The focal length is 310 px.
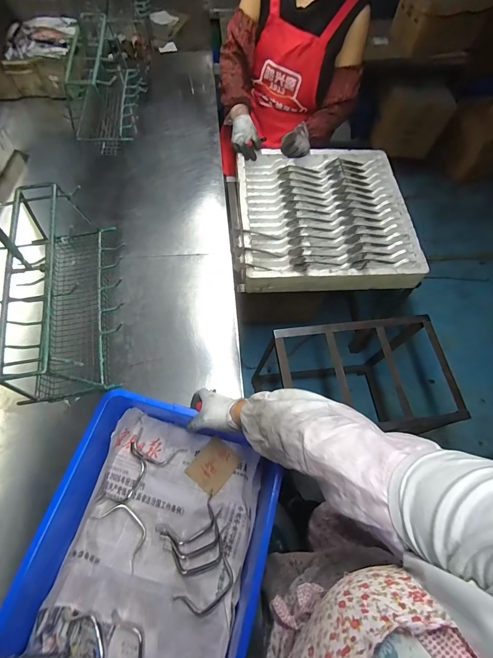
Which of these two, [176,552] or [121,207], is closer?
[176,552]

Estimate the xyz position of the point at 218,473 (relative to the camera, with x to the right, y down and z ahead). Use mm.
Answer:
(-57, 296, 645)

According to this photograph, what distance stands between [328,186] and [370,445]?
3.137ft

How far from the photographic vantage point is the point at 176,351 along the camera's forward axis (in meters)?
0.845

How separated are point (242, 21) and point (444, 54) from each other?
121.9 cm

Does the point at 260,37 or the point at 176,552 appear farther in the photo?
the point at 260,37

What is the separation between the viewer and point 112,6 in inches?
43.41

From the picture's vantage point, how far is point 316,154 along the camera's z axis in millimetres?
1112

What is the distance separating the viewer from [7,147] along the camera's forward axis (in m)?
1.087

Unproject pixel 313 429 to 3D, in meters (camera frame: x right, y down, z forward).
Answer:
(0.081, 0.121, 0.377)

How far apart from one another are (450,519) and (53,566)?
0.630 m

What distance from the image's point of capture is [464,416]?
84.7cm

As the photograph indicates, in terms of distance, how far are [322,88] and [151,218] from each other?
29.08 inches

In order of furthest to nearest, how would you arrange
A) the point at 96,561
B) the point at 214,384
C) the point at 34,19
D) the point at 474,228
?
the point at 474,228, the point at 34,19, the point at 214,384, the point at 96,561

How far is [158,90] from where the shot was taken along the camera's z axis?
1535 mm

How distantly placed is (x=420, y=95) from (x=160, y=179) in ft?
5.027

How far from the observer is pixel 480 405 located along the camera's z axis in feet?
4.606

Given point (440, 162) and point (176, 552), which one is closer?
point (176, 552)

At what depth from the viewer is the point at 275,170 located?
109.5cm

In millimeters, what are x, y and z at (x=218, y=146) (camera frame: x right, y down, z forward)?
(-106, -699, 1210)

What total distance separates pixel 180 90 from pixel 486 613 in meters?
2.136

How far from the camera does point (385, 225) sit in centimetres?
100.5

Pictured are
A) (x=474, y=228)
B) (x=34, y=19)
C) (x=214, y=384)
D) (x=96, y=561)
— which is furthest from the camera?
(x=474, y=228)
